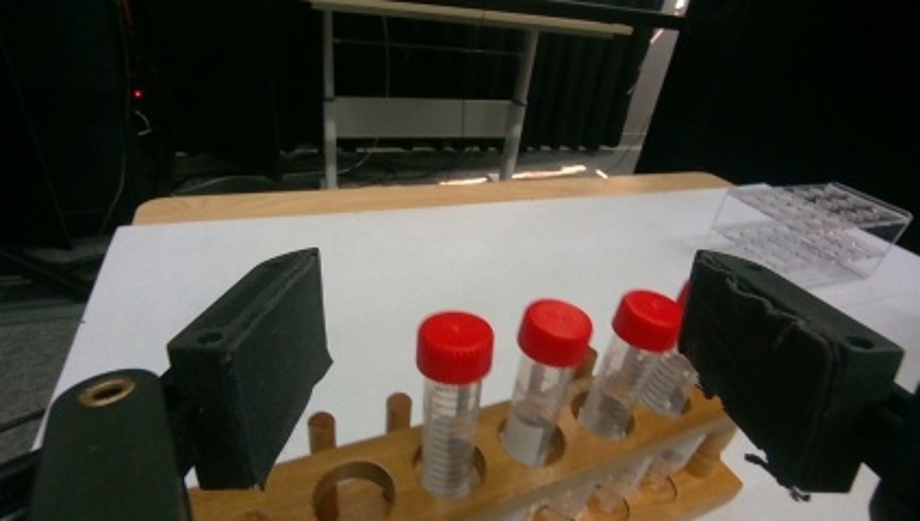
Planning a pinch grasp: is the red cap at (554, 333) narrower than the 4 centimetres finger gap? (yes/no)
Yes.
